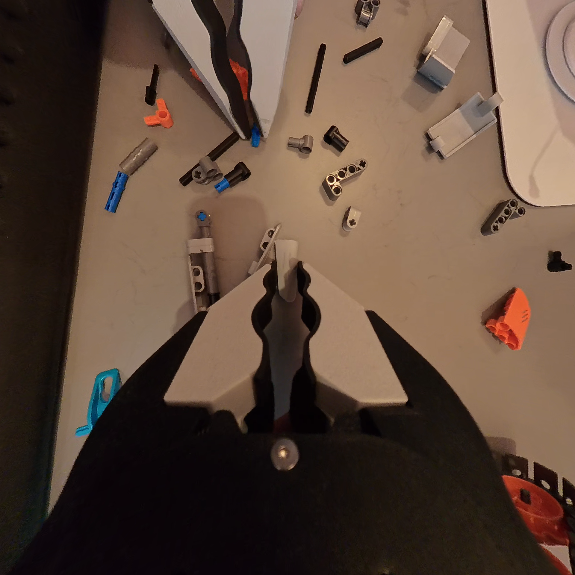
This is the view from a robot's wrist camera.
[INFO] lens-to-point column 258, row 301 distance: 0.099 m
[INFO] larger camera distance point column 289, row 22 or point column 512, row 393: point column 512, row 393
[INFO] viewer distance to the table near column 404, row 273: 0.168 m
[INFO] point column 243, row 430 → the table near column 404, row 273 length: 0.146 m
[INFO] measured depth of point column 40, row 139: 0.123 m
[INFO] point column 290, row 154 z distance from camera: 0.160 m
[INFO] sensor-to-point column 36, row 425 distance: 0.125 m
